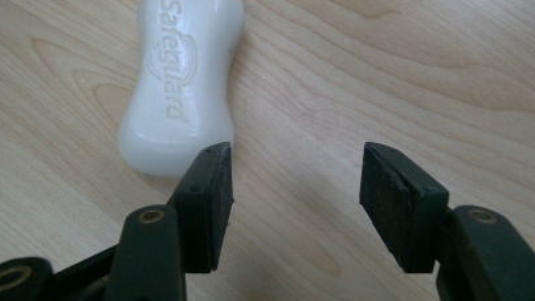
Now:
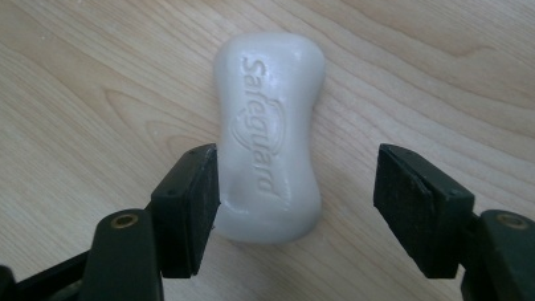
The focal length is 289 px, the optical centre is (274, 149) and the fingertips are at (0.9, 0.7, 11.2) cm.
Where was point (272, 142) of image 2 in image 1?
[184, 73]
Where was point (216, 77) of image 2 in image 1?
[139, 21]
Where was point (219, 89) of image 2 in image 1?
[140, 30]
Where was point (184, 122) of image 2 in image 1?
[113, 72]
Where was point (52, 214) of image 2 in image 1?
out of view
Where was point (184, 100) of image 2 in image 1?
[113, 50]
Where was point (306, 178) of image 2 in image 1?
[218, 109]
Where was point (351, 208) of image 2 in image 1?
[270, 153]
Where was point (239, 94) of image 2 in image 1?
[155, 30]
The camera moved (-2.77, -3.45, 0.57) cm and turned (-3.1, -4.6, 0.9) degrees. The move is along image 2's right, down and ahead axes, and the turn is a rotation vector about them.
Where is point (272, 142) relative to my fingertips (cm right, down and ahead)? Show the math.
Match in image 1: (184, 73)
Lens distortion: small
Corrected for the turn = (184, 73) rotated by (3.1, 4.6, -0.9) degrees = (206, 59)
Parallax in y = 59 − 142 = -83 px
Pixels from centre = 59 − 149 = -90 px
Depth = (focal length × move down − pixels from centre × move ahead) ÷ parallax = (289 × (-3.45) − (-90) × 0.57) ÷ (-83) = (-997.05 − (-51.3)) ÷ (-83) = -945.75 ÷ (-83) = 11.4 cm
Right of the camera = (x − centre x) × depth ÷ focal length = (272 − 274) × 11.4 ÷ 289 = -0.1 cm
Down from the camera = (y − centre y) × depth ÷ focal length = (142 − 149) × 11.4 ÷ 289 = -0.3 cm
From the fingertips = (right, down, depth) − fingertips = (-0.1, -0.3, 11.4) − (0.9, 0.7, 11.2) = (-1.0, -1.0, 0.2) cm
Is that point where the fingertips would close? yes
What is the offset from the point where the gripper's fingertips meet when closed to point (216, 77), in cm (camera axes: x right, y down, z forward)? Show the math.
Match in image 1: (139, 21)
Lens distortion: small
Corrected for the turn = (139, 21) rotated by (3.1, 4.6, -0.9) degrees = (161, 9)
Parallax in y = 9 − 77 = -68 px
Pixels from centre = 9 − 149 = -140 px
Depth = (focal length × move down − pixels from centre × move ahead) ÷ parallax = (289 × (-3.45) − (-140) × 0.57) ÷ (-68) = (-997.05 − (-79.8)) ÷ (-68) = -917.25 ÷ (-68) = 13.5 cm
Right of the camera = (x − centre x) × depth ÷ focal length = (216 − 274) × 13.5 ÷ 289 = -2.7 cm
Down from the camera = (y − centre y) × depth ÷ focal length = (77 − 149) × 13.5 ÷ 289 = -3.4 cm
From the fingertips = (right, down, depth) − fingertips = (-2.7, -3.4, 13.5) − (0.9, 0.7, 11.2) = (-3.6, -4.1, 2.3) cm
Is that point where the fingertips would close? no
